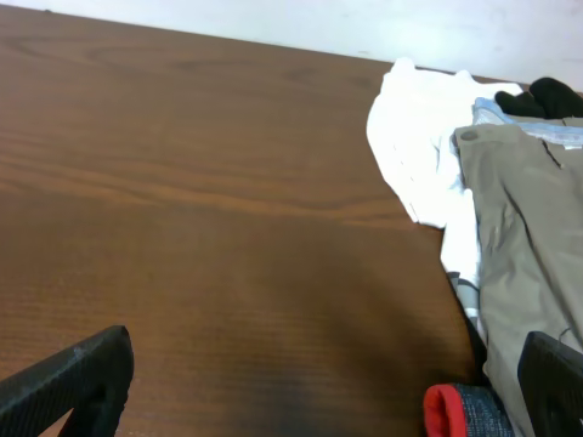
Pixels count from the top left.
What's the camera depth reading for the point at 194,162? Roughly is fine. roughly 36 cm
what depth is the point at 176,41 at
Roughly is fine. roughly 54 cm
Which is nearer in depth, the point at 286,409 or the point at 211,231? the point at 286,409
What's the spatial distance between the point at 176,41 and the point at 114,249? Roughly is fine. roughly 36 cm
